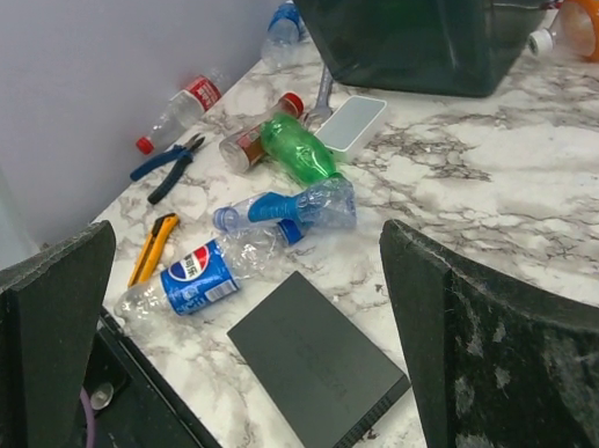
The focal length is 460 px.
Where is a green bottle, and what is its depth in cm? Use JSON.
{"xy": [289, 144], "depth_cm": 59.8}
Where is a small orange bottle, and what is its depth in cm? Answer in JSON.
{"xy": [592, 20], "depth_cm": 50.0}
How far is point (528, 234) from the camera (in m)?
0.426
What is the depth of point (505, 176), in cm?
48.2
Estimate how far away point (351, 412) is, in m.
0.365
